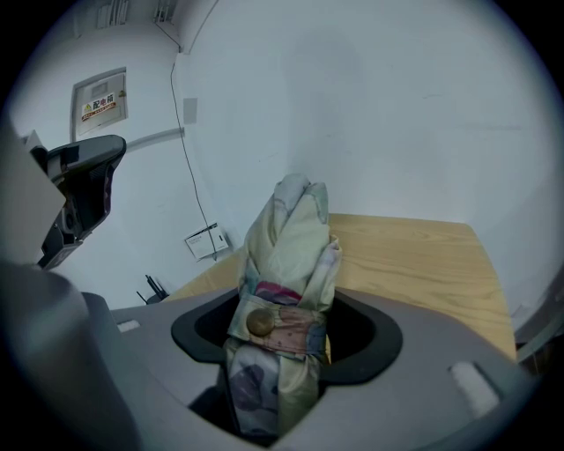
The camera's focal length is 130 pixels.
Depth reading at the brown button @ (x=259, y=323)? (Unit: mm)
That's 61 millimetres.
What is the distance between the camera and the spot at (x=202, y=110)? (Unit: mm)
Maybe 654 millimetres.
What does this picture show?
A close-up wrist or gripper camera view shows a folded, patterned cloth item with a buttoned strap, with a wooden surface and a pale wall behind it.
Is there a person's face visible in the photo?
No, there isn't.
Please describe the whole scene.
A bundled piece of multicoloured patterned fabric, fastened with a strap and a round button, stands upright in the middle of the view, surrounded by grey and black gripper parts. Behind it is a light wood surface against a pale wall, with a dark cable running down the wall. On the left there is a black device part, and a panel with a yellow and white label is mounted on the wall.
